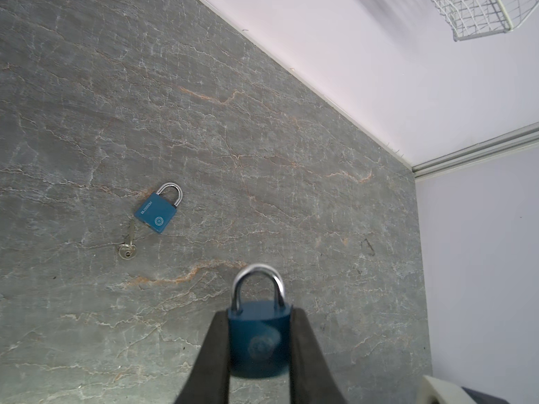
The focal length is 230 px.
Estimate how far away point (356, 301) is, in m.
0.454
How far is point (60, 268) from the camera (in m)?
0.241
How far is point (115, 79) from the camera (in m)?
0.320
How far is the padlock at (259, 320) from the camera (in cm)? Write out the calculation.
True size ≈ 2.2 cm
Opposite edges: (228, 320), (289, 320)
Size in pixels = 289 - 228 = 61 px
Distance from the camera = focal length * true size / size in pixels = 230 * 2.2 / 61 = 8.3 cm
